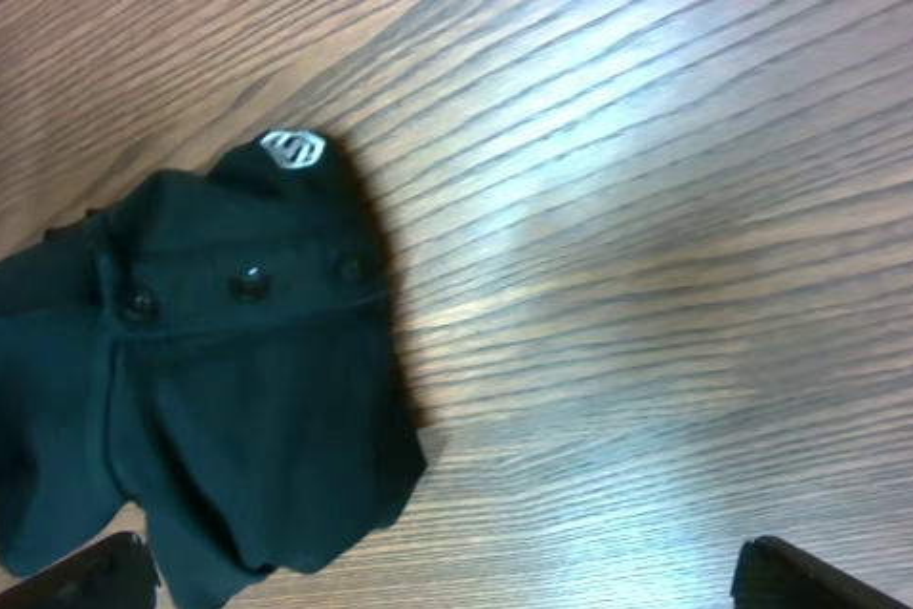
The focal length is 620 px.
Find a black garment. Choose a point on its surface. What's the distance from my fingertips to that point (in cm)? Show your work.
Where the fingertips would meet: pixel (441, 568), depth ≈ 9.5 cm
Black garment: pixel (188, 388), depth ≈ 21.8 cm
Ahead = object depth - fingertip depth = 21.8 - 9.5 = 12.3 cm
Right of the fingertips ≈ -9.0 cm
Down from the fingertips ≈ -1.8 cm
Total distance = sqrt(ahead^2 + right^2 + down^2) = sqrt(12.3^2 + (-9.0)^2 + (-1.8)^2) = 15.3 cm
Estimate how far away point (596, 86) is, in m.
0.23
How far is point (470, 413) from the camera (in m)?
0.28
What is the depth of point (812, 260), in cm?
22.7
